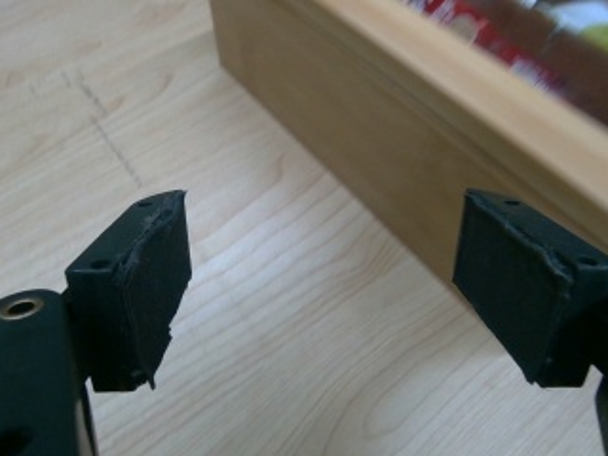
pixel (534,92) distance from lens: 5.1 inches
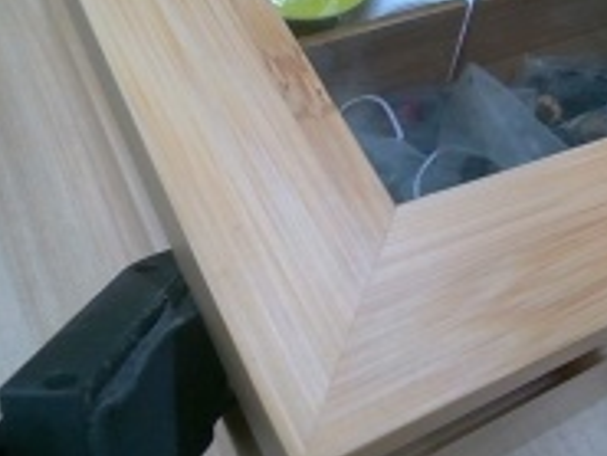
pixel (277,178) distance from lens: 3.4 inches
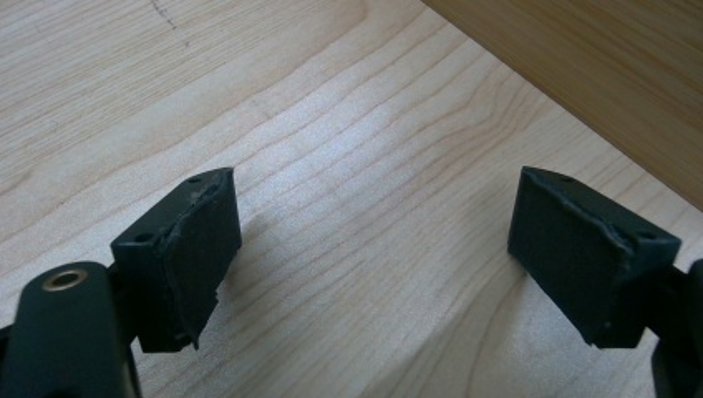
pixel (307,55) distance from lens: 5.1 inches
